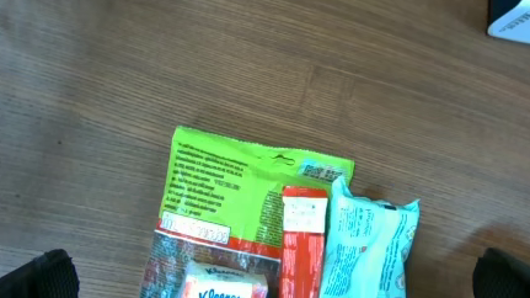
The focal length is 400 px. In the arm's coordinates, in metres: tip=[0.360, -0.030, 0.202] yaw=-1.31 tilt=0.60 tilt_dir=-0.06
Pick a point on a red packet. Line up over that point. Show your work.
Red packet: pixel (305, 201)
Where the gripper would land: (217, 207)
Gap right in the picture ≈ 0.062 m
Gap up in the picture ≈ 0.004 m
Picture right, in the arm's axes = (cos(yaw), sin(yaw)) = (cos(-1.31), sin(-1.31)) = (0.258, -0.966)
Picture up, in the arm's axes = (-sin(yaw), cos(yaw)) = (0.966, 0.258)
Move = gap right · picture right + gap up · picture up = 0.062 · (0.258, -0.966) + 0.004 · (0.966, 0.258) = (0.020, -0.059) m
Goal = tip + move = (0.360, -0.030) + (0.020, -0.059) = (0.380, -0.089) m
Length of the move = √(0.020² + (-0.059)²) = 0.062 m
Lined up before moving (within 0.02 m)? 0.062 ≥ 0.02, so no
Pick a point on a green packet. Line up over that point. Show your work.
Green packet: pixel (229, 173)
Where the gripper would land: (217, 207)
Gap right in the picture ≈ 0.007 m
Gap up in the picture ≈ 0.024 m
Picture right, in the arm's axes = (cos(yaw), sin(yaw)) = (cos(-1.31), sin(-1.31)) = (0.258, -0.966)
Picture up, in the arm's axes = (-sin(yaw), cos(yaw)) = (0.966, 0.258)
Move = gap right · picture right + gap up · picture up = 0.007 · (0.258, -0.966) + 0.024 · (0.966, 0.258) = (0.025, -0.001) m
Goal = tip + move = (0.360, -0.030) + (0.025, -0.001) = (0.385, -0.031) m
Length of the move = √(0.025² + (-0.001)²) = 0.025 m
Lined up before moving (within 0.02 m)? 0.025 ≥ 0.02, so no
